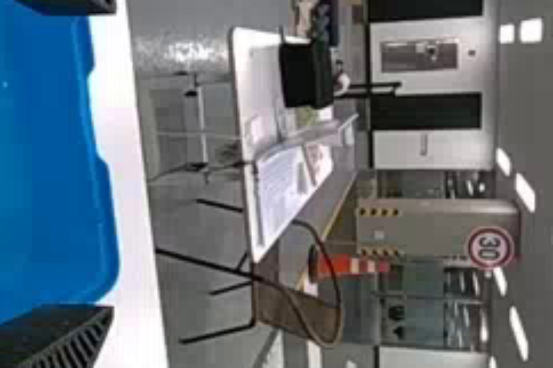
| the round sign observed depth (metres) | 4.88 |
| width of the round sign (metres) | 0.45 |
